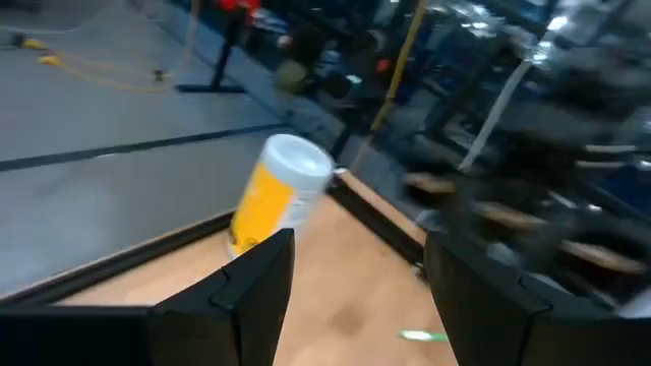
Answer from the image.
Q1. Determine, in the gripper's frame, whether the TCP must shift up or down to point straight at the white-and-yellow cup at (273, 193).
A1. Go down.

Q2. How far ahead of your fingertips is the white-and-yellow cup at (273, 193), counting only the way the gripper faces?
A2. 34.4 centimetres more.

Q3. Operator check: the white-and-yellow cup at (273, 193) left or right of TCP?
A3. Going by the photo, left.

